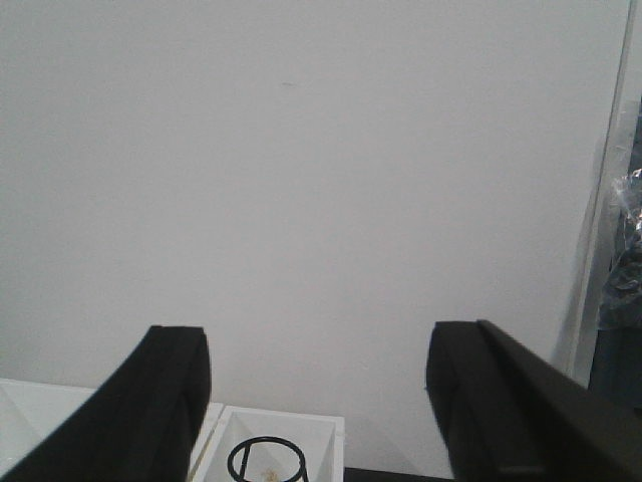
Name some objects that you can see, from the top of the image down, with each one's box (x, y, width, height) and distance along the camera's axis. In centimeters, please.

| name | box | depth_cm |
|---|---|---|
| clear plastic bag | [599, 170, 43, 159] | 56.4 |
| white open box | [0, 379, 223, 98] | 67.2 |
| white open box | [192, 406, 152, 76] | 64.1 |
| black ring | [227, 436, 81, 46] | 56.1 |

